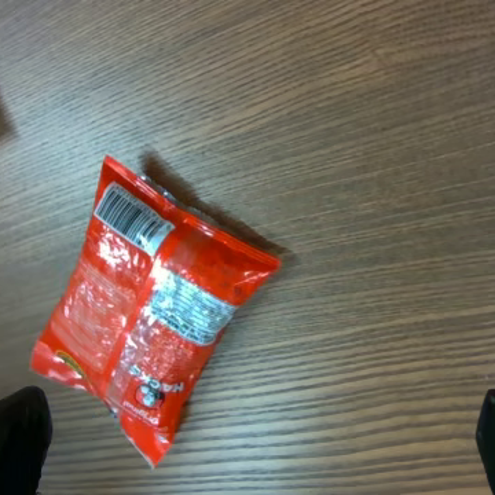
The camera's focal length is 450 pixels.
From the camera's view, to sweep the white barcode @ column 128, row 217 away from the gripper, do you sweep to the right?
no
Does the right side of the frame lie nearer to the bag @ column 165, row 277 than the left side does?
no
